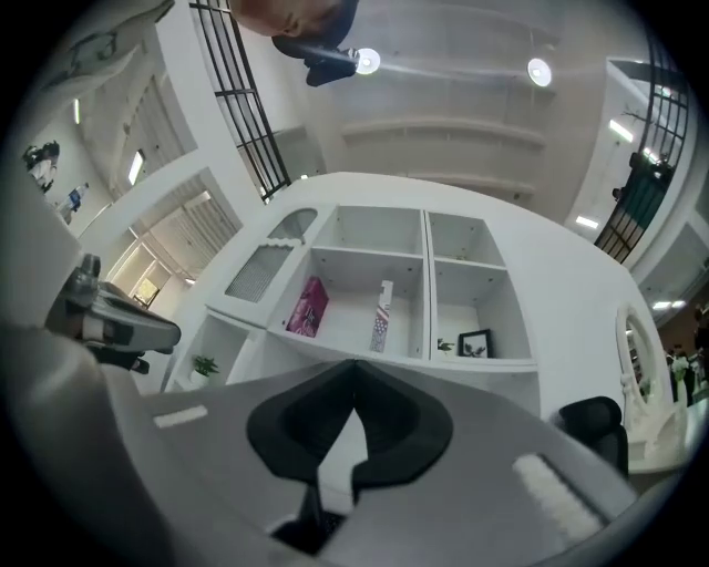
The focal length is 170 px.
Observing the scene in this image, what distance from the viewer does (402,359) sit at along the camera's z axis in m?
0.33

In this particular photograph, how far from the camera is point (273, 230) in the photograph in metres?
0.68

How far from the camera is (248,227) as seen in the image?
155.2 centimetres

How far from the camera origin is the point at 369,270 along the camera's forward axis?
601 mm

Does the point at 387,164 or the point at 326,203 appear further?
the point at 387,164

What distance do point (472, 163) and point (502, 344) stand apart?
4665 millimetres

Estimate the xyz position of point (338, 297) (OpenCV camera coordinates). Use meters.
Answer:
(-0.082, 0.075, 0.731)

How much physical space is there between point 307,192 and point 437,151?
3.48 meters

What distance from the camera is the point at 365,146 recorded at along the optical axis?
3543 millimetres

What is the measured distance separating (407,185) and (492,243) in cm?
131.2

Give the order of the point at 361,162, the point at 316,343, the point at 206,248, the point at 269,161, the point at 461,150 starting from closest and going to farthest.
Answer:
the point at 316,343 < the point at 269,161 < the point at 206,248 < the point at 461,150 < the point at 361,162

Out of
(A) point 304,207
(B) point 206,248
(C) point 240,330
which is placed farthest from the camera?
(B) point 206,248

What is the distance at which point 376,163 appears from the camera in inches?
149.94

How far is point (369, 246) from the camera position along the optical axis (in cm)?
89.5

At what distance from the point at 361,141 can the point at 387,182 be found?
3.00 meters

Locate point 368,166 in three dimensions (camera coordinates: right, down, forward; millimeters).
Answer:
(299, -3007, 3922)

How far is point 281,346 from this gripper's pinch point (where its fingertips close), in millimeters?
446

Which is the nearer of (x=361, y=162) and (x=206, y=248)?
(x=206, y=248)

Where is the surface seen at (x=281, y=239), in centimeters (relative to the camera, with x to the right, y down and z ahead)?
(-29.7, -16.1, 62.0)

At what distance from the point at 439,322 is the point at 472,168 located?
4.60m

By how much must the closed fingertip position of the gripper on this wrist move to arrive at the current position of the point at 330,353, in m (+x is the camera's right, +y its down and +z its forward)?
(-0.059, 0.132, 0.293)

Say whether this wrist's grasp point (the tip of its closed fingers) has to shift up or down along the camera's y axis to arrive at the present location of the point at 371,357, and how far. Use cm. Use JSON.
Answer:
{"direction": "down", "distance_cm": 11.2}

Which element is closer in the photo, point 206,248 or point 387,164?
point 206,248

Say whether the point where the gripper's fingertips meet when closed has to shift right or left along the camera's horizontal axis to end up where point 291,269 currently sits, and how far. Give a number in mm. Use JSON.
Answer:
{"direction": "left", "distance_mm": 197}

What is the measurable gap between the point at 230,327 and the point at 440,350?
67.4cm

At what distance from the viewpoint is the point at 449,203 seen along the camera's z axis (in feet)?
3.95

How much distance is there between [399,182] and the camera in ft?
5.34
